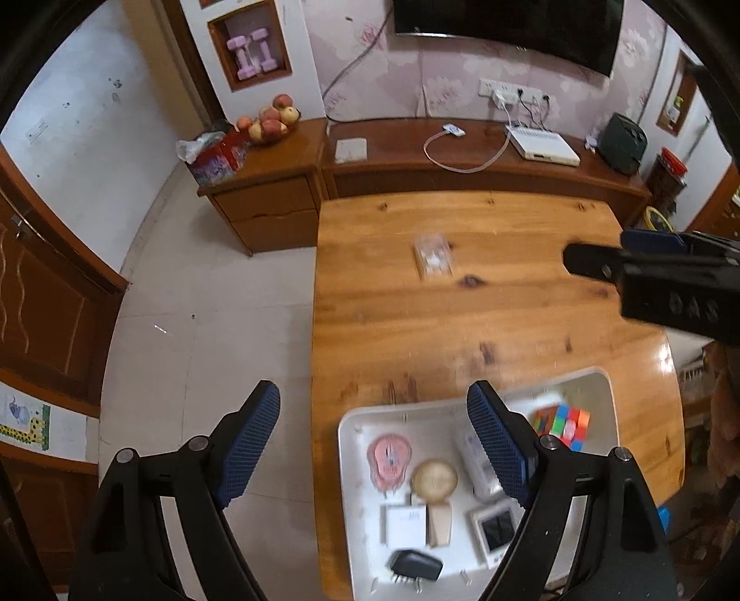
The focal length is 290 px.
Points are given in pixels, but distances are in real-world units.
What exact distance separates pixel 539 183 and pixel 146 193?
241.5cm

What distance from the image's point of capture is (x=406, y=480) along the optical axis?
286 millimetres

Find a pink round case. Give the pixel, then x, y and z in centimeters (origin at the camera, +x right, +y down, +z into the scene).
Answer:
(389, 458), at (2.0, 16.6, 28.5)

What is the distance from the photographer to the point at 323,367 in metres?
0.36

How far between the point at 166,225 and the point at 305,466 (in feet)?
5.66

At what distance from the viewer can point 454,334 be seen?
363 mm

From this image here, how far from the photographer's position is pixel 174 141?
1.63 meters

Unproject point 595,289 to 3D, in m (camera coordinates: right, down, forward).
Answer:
(0.377, -0.033, 0.370)

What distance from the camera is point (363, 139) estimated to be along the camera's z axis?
104.7 centimetres

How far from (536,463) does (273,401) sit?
0.324ft

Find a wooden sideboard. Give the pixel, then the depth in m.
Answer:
(462,183), 1.035 m

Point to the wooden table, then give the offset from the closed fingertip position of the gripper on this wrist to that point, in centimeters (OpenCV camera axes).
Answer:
(463, 324), offset (12.3, -1.5, 23.7)

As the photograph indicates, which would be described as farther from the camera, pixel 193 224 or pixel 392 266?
pixel 193 224

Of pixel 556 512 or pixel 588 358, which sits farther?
pixel 588 358

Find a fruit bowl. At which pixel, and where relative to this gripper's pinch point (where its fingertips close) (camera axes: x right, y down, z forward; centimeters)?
(271, 123), offset (-36.4, -71.3, 69.9)

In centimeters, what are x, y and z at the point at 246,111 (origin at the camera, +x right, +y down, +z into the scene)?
(-53.6, -85.0, 91.6)

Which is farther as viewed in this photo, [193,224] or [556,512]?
[193,224]

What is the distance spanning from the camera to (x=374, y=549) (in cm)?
24.8

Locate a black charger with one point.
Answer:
[414,567]

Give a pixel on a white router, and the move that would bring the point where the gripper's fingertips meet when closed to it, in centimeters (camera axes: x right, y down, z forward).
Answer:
(544,146), offset (75.5, -74.7, 79.2)

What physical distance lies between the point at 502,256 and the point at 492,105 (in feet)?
3.69

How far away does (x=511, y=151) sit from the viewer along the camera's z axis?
0.96m

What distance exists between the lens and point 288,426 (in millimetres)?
924
